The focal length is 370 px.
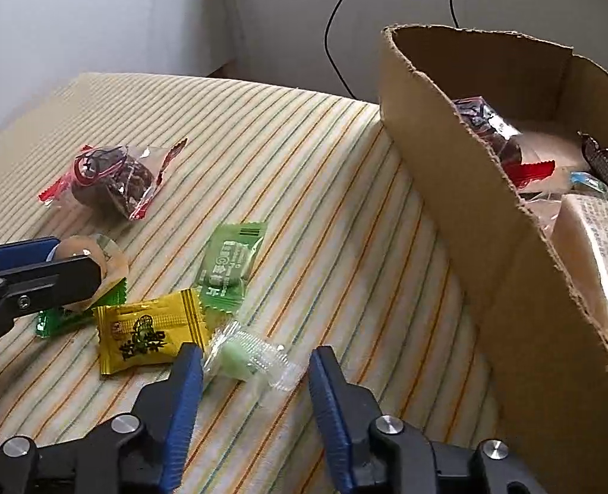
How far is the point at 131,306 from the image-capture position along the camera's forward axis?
4.86 inches

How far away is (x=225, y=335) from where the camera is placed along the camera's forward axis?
0.127m

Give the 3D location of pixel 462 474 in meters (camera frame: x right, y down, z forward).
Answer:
(0.037, 0.049, 0.065)

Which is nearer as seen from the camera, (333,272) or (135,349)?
(135,349)

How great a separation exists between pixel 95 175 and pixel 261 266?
9.2 centimetres

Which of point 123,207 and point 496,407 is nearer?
point 496,407

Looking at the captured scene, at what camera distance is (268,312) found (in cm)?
13.9

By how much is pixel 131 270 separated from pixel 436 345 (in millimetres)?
133

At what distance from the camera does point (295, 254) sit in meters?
0.156

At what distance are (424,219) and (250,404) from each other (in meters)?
0.112

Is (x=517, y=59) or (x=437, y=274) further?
(x=517, y=59)

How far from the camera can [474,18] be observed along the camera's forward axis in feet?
1.237

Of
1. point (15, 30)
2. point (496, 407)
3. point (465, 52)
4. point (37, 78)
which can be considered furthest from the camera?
point (37, 78)

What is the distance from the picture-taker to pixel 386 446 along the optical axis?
7.1 centimetres

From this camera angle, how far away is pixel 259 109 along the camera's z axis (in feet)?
0.762

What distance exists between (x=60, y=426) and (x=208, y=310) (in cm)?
7.7

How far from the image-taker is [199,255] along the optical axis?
0.156m

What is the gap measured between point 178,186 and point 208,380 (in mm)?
109

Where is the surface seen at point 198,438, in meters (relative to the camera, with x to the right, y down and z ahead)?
(-0.034, 0.065, 0.108)

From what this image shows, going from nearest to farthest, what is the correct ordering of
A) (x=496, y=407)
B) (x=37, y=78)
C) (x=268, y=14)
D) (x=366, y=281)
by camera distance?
(x=496, y=407) → (x=366, y=281) → (x=37, y=78) → (x=268, y=14)

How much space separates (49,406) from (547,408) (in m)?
0.172

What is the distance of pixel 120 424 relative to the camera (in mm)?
68

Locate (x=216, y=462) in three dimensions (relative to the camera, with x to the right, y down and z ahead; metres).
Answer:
(-0.027, 0.070, 0.102)
